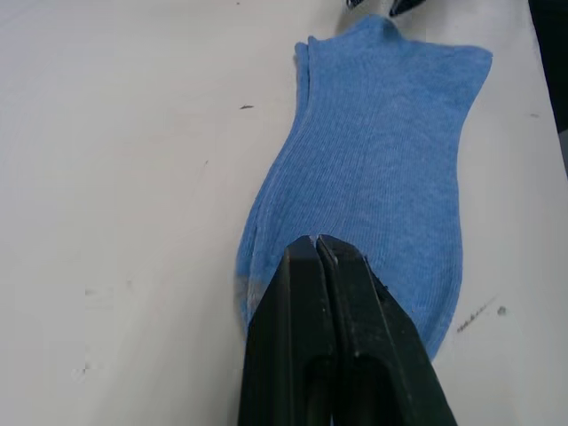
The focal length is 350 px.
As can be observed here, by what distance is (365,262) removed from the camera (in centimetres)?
7.5

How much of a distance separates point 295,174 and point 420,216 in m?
0.050

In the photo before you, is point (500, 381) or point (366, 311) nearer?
point (366, 311)

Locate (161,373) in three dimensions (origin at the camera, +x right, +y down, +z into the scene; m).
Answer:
(-0.041, 0.054, 0.117)

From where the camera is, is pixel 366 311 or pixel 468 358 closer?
pixel 366 311

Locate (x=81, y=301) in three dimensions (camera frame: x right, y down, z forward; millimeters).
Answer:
(-77, 35, 134)

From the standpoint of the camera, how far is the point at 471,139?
17.4cm

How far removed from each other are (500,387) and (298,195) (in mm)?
92

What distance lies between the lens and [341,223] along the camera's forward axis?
0.127m

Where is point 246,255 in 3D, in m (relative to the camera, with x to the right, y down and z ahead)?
(-0.013, 0.016, 0.126)

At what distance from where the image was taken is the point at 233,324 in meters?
0.121

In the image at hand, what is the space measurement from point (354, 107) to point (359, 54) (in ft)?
0.178

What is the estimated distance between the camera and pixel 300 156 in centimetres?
14.6

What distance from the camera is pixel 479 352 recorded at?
11.6cm

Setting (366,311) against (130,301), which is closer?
(366,311)

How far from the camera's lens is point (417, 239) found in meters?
0.127

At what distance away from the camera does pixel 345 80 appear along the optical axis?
0.607 feet

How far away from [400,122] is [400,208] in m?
0.051

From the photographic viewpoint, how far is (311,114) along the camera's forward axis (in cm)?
16.6

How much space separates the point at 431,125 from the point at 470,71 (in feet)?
0.187

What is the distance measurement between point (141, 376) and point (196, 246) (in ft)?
0.163
